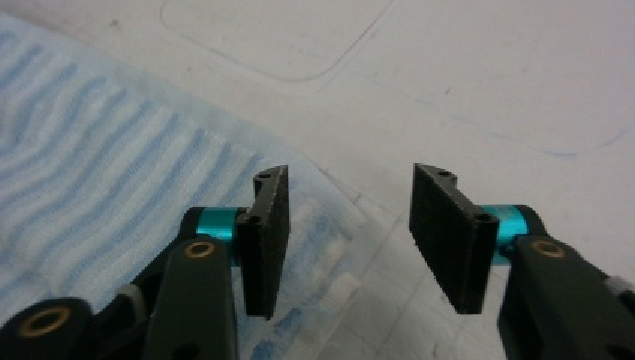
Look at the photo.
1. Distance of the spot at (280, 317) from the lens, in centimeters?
11
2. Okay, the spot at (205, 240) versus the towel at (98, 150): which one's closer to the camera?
spot at (205, 240)
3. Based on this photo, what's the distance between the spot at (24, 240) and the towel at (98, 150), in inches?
2
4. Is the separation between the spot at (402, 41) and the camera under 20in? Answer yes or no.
Yes.
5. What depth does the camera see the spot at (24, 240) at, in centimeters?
15
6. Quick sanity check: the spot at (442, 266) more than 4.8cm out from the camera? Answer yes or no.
Yes.
